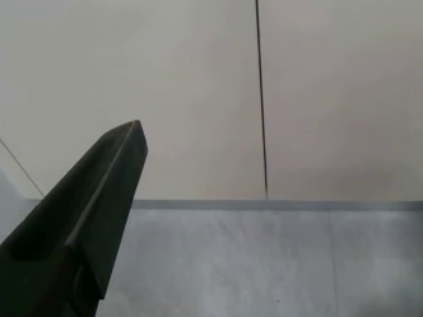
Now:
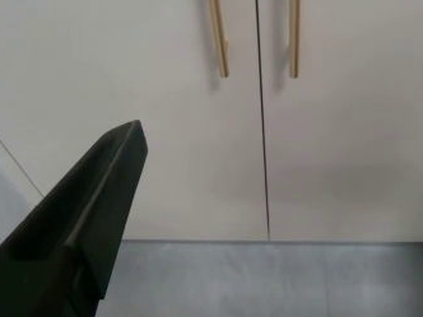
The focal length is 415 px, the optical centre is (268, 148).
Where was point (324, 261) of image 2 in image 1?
[329, 227]
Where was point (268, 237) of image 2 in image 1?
[266, 197]
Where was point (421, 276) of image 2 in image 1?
out of view
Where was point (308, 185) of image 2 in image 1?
[312, 120]
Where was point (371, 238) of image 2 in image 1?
[384, 195]
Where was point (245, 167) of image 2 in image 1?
[236, 95]
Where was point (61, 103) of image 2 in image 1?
[7, 1]
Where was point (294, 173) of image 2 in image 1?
[296, 104]
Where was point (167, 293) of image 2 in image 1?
[151, 262]
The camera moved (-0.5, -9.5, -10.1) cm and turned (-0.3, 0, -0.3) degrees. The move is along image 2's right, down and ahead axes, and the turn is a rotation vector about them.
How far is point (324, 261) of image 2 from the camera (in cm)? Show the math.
Same point in image 1: (329, 227)
Lens distortion: small
With the camera's turn undone = (329, 227) rotated by (0.3, 0, 0.3) degrees = (329, 225)
Parallax in y = 225 − 261 = -36 px
Pixels from centre = 225 − 148 = 77 px
Depth = (focal length × move down − pixels from centre × move ahead) / parallax = (415 × (-9.5) − 77 × (-10.1)) / (-36) = (-3942.5 − (-777.7)) / (-36) = -3164.8 / (-36) = 87.9 cm
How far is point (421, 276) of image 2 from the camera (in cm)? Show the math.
Same point in image 1: out of view, so can't triangulate
Estimated depth ≈ 86.1 cm
